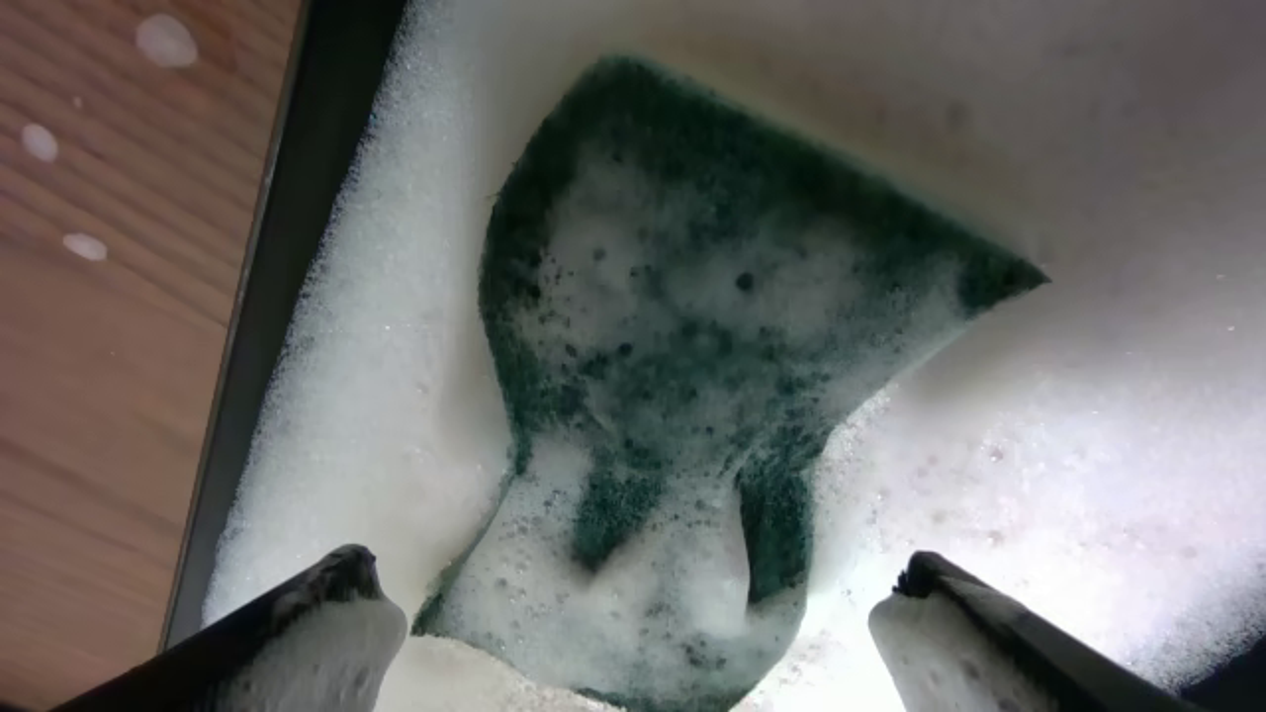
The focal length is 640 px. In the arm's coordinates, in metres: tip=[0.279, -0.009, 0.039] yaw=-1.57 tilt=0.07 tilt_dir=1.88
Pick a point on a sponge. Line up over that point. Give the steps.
Sponge: pixel (711, 339)
Spot straight below the gripper: (643, 465)
Error right in the picture ≈ 0.011 m
Error up in the picture ≈ 0.027 m
Picture right, in the arm's axes = (cos(yaw), sin(yaw)) = (cos(-1.57), sin(-1.57)) = (0.001, -1.000)
Picture up, in the arm's axes = (-sin(yaw), cos(yaw)) = (1.000, 0.001)
Move = error right × picture right + error up × picture up = 0.011 × (0.001, -1.000) + 0.027 × (1.000, 0.001) = (0.027, -0.011) m
New position = tip + move = (0.279, -0.009) + (0.027, -0.011) = (0.306, -0.020) m
Distance to move = √(0.027² + (-0.011)²) = 0.029 m
Already lined up (within 0.02 m)? 0.029 ≥ 0.02, so no
